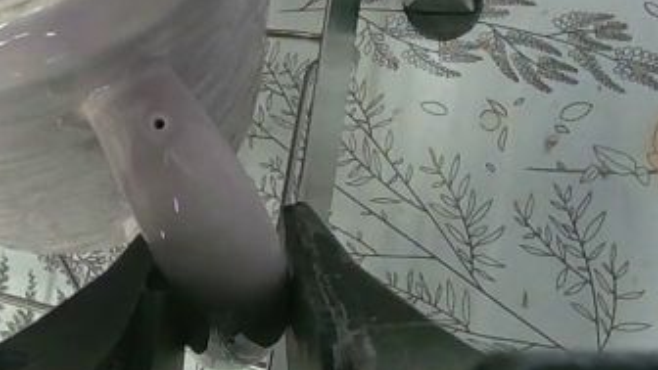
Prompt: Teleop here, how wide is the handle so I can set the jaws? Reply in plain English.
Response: Somewhere near 0.016 m.

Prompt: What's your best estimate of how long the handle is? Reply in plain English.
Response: 0.037 m, roughly.

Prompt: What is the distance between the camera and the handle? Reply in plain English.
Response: Estimated at 0.105 m.

